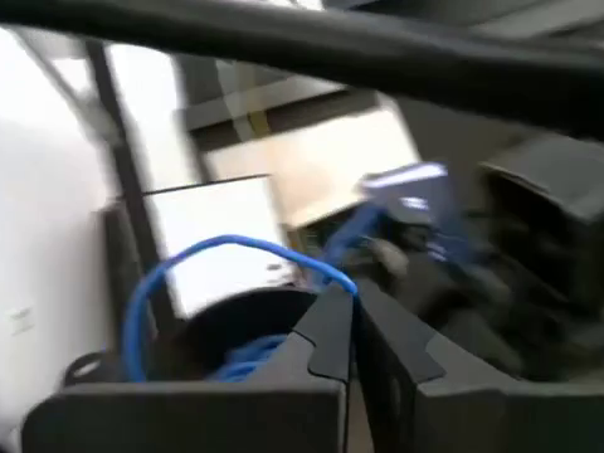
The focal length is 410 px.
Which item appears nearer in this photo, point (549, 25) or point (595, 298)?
point (595, 298)

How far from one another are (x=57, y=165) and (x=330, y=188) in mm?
1908

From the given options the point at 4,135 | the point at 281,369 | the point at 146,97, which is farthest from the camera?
the point at 146,97

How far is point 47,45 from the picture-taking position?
0.470 metres

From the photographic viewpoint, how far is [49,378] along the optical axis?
7.728 ft

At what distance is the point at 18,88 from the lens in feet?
8.172

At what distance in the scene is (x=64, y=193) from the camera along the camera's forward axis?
2.635 metres

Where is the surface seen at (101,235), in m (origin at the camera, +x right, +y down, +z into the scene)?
(-1.363, 0.064, 2.797)

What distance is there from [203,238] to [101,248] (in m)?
0.683

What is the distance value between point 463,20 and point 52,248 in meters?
3.164

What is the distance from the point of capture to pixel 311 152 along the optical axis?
10.770 feet

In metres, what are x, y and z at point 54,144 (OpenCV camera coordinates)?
(-1.585, -0.529, 2.639)

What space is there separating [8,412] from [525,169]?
276.7 cm

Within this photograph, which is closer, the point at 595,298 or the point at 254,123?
the point at 595,298

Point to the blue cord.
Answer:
(234, 239)

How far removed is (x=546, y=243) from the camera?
6.56 inches

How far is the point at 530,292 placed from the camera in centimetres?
17.6

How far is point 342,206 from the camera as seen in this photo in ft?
10.723
